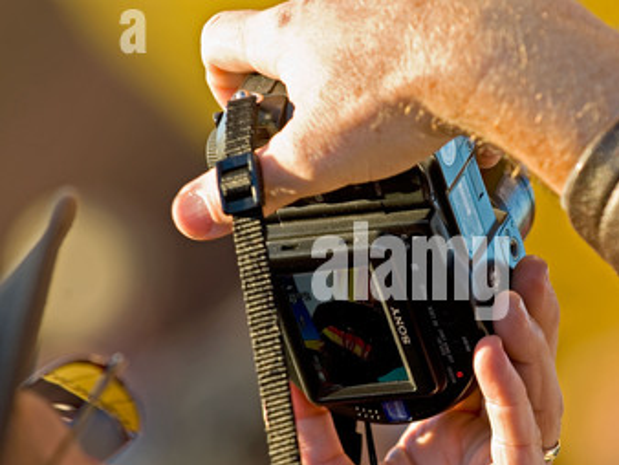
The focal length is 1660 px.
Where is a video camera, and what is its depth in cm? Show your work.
Location: (390, 277)
Edge pixels: (281, 83), (398, 420)
Apparent span = √((398 - 281)² + (420 - 83)²) = 357 px
Real span ≈ 13.2 cm
Depth = focal length · real span / apparent span = 1660 · 13.2 / 357 = 61.4 cm
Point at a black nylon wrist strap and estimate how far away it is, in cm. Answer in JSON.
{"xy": [264, 319], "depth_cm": 52.8}
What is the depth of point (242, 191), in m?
0.541
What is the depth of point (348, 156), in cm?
54.7
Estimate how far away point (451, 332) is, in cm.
61.9
